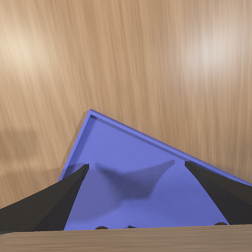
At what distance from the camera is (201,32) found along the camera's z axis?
4.67 inches

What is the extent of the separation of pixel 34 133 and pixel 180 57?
13.6cm

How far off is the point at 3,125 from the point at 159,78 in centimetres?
13.4

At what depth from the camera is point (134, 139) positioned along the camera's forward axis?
5.13 inches

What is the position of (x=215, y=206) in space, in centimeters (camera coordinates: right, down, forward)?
(8.7, 7.8, 14.8)

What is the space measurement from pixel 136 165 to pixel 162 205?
0.049 m

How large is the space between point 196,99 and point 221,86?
2.3 centimetres

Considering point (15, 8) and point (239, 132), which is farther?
point (239, 132)

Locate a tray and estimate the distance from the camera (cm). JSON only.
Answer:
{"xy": [135, 181], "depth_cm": 13.8}

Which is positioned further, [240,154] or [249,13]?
[240,154]

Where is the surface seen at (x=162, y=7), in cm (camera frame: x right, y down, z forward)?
(2.8, -8.9, 11.4)

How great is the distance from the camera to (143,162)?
135mm

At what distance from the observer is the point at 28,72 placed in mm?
119

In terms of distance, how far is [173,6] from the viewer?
0.114 m

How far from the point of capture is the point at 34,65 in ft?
0.387

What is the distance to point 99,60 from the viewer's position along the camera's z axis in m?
0.119

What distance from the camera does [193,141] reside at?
0.447 feet
